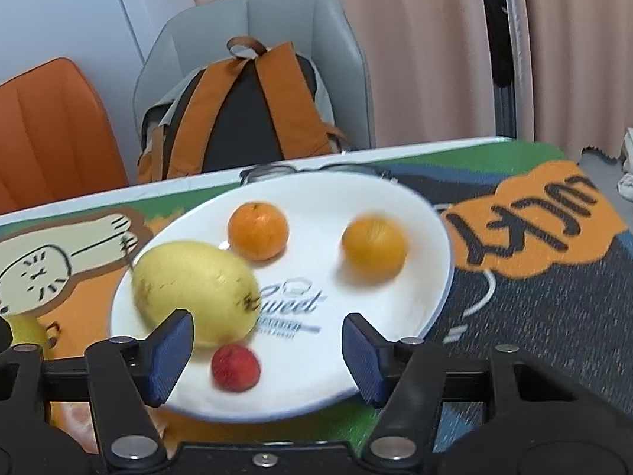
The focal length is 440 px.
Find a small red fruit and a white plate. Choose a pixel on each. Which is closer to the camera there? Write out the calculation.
Small red fruit: pixel (234, 364), depth ≈ 21.6 cm
White plate: pixel (309, 294), depth ≈ 27.3 cm
Comparison: 21.6 < 27.3
Closer: small red fruit
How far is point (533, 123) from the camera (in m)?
1.378
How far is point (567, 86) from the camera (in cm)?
127.2
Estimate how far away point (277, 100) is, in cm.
65.8
